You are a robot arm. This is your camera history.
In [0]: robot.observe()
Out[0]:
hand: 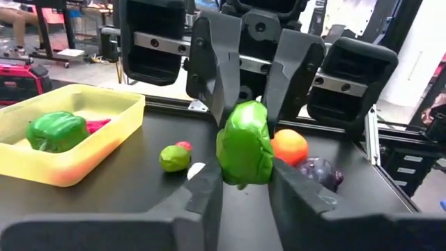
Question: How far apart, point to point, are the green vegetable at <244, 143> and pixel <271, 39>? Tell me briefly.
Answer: The green vegetable at <244, 143> and pixel <271, 39> are 4.0 inches apart.

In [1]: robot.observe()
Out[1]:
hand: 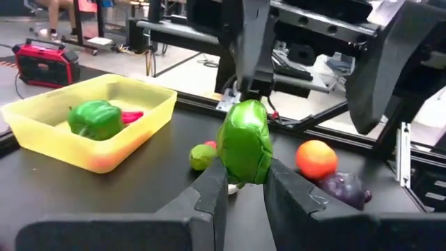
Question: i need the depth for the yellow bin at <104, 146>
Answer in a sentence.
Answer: The yellow bin at <104, 146> appears at a camera distance of 12.7 inches.

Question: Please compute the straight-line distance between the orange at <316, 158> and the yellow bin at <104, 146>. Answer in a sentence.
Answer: Measured in 3D, the distance from the orange at <316, 158> to the yellow bin at <104, 146> is 13.8 inches.

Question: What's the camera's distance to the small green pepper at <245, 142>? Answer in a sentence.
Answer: The z-distance from the camera to the small green pepper at <245, 142> is 3.4 inches.

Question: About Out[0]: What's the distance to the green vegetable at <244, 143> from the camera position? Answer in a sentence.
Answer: The green vegetable at <244, 143> lies at roughly 3.5 inches from the camera.

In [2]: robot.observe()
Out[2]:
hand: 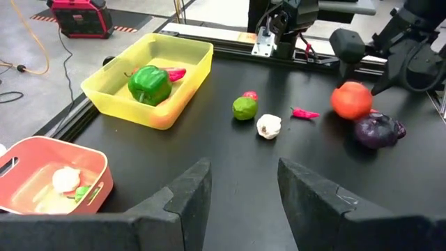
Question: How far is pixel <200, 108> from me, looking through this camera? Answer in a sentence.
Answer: Seen from the camera, pixel <200, 108> lies at a depth of 18.9 inches.

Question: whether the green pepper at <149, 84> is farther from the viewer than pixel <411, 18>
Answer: yep

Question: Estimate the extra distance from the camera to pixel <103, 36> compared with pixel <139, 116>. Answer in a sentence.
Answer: From the camera, pixel <103, 36> is more distant than pixel <139, 116> by 81.3 inches.

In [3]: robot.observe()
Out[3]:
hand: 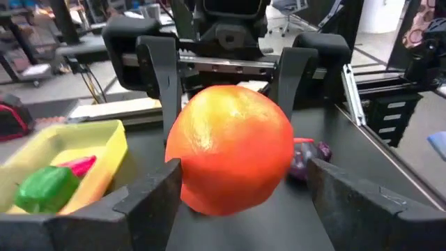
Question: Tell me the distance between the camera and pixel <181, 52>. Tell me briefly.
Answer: Pixel <181, 52> appears at a camera distance of 7.2 inches.

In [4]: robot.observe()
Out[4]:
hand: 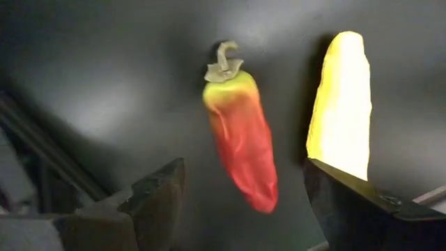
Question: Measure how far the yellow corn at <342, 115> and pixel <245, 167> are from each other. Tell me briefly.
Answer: The yellow corn at <342, 115> and pixel <245, 167> are 3.0 inches apart.

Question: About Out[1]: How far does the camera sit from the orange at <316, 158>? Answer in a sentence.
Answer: In camera coordinates, the orange at <316, 158> has a depth of 16.0 inches.

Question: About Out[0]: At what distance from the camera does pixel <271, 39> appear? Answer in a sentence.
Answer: Seen from the camera, pixel <271, 39> lies at a depth of 6.3 inches.

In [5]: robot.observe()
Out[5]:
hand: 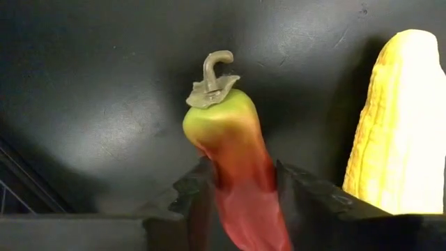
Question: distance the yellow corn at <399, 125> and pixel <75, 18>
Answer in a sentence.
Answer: The estimated distance from pixel <75, 18> to the yellow corn at <399, 125> is 6.3 inches.

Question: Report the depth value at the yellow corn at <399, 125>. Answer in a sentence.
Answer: The yellow corn at <399, 125> lies at roughly 3.8 inches from the camera.

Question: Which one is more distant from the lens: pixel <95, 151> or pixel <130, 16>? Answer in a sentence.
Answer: Comparing how far pixel <95, 151> and pixel <130, 16> are from the camera, the farther is pixel <95, 151>.

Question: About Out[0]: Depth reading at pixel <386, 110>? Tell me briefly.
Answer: Pixel <386, 110> is at a depth of 136.6 inches.

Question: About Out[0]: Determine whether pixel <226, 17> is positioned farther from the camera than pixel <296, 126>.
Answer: nope

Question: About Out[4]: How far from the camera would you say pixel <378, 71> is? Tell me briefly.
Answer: Looking through the camera, pixel <378, 71> is about 6.9 inches away.

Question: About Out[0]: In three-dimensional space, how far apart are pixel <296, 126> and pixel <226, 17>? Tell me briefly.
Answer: The 3D distance between pixel <296, 126> and pixel <226, 17> comes to 19.7 inches.

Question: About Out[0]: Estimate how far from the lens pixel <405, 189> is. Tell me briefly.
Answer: In camera coordinates, pixel <405, 189> has a depth of 24.8 inches.

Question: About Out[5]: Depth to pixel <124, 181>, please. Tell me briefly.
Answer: The camera depth at pixel <124, 181> is 5.8 inches.

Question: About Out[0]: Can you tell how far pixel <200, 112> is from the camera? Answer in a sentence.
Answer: From where the picture was taken, pixel <200, 112> is about 23.3 inches away.

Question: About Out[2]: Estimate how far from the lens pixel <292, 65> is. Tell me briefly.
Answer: Measured from the camera, pixel <292, 65> is 23.4 inches away.

